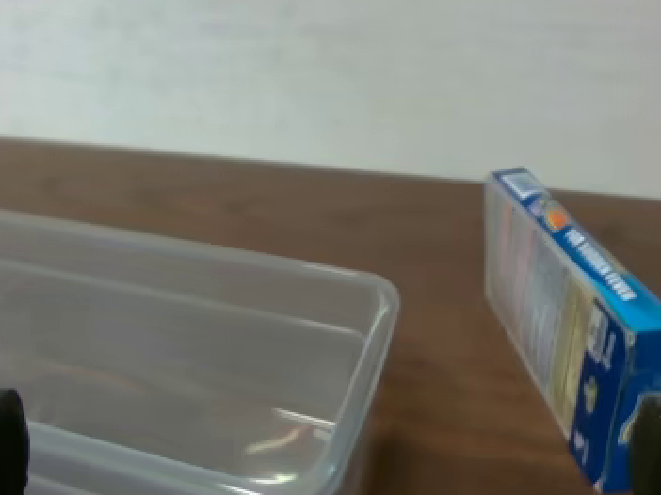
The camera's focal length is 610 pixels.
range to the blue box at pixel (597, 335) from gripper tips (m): 0.22
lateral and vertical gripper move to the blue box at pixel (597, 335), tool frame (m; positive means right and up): [0.12, -0.09]
